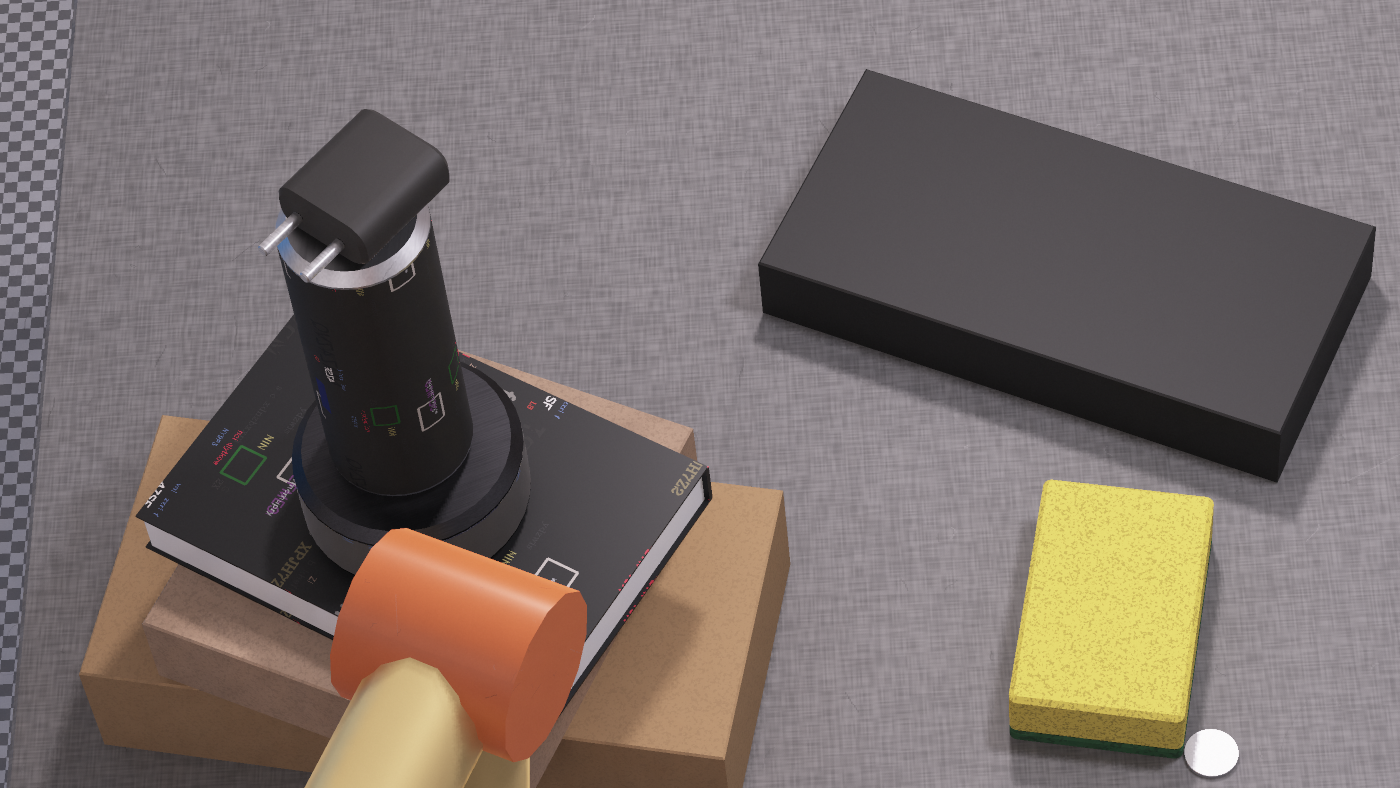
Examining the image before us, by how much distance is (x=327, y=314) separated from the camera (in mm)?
1430

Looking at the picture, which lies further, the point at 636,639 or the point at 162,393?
the point at 162,393

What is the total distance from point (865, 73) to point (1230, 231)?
6.76 inches

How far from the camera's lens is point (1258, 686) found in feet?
5.326

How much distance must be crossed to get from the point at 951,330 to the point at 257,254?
30.3 centimetres

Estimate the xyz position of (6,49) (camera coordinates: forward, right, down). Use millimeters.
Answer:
(2678, -440, -219)

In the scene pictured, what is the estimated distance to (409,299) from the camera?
4.697 ft

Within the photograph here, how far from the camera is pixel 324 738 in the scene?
5.269 ft

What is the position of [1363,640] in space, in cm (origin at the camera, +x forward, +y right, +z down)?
(163.2, 25.7, 9.5)

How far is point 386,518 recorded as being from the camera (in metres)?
1.517

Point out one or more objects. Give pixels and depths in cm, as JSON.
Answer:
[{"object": "plug", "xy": [359, 190], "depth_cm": 140.9}, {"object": "coin", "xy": [1211, 753], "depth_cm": 160.6}]

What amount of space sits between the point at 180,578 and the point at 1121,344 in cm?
38.6

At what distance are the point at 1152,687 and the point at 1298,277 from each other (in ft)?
0.650

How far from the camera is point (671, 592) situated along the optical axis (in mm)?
1603

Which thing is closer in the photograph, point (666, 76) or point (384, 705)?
point (384, 705)

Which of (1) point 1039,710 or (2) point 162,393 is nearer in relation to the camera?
(1) point 1039,710

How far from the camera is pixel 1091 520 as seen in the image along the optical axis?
1637 mm

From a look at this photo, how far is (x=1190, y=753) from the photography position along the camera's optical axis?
5.270ft
